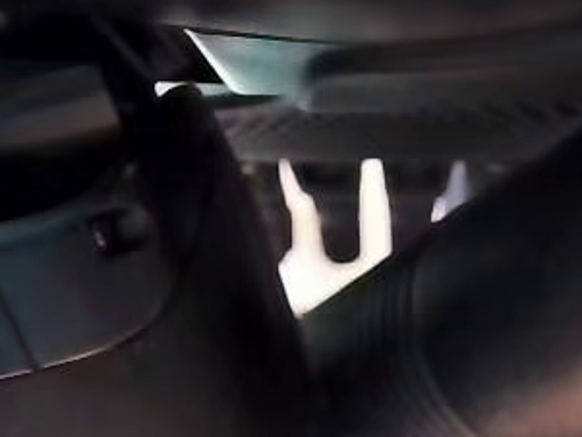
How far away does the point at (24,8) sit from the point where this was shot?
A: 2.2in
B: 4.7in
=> A
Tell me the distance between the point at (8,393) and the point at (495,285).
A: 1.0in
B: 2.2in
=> B
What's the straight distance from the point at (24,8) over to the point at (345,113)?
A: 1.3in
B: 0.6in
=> A
